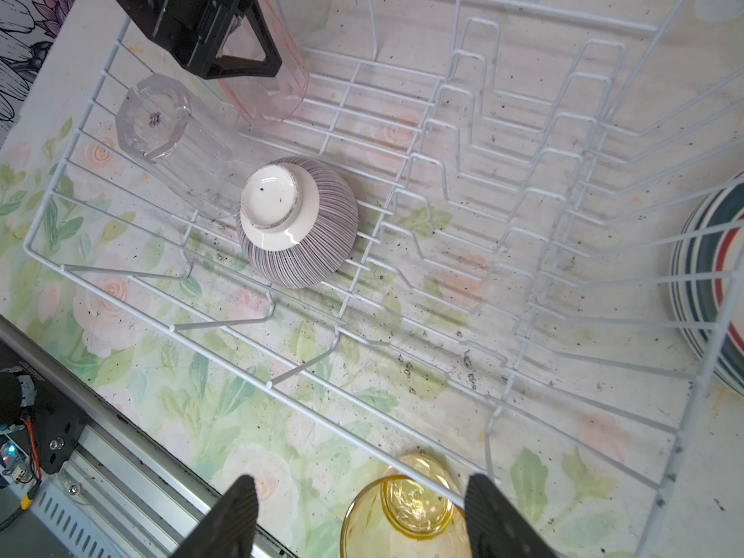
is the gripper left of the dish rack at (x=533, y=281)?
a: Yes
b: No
a
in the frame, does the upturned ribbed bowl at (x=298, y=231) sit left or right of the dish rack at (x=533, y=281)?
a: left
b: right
a
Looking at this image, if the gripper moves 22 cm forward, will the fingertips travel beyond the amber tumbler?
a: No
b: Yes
b
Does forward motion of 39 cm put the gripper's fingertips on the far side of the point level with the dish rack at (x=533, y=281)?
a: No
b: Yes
b
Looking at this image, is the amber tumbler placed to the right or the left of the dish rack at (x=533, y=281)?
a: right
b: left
b
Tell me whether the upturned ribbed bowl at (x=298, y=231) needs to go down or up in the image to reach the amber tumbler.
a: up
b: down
b
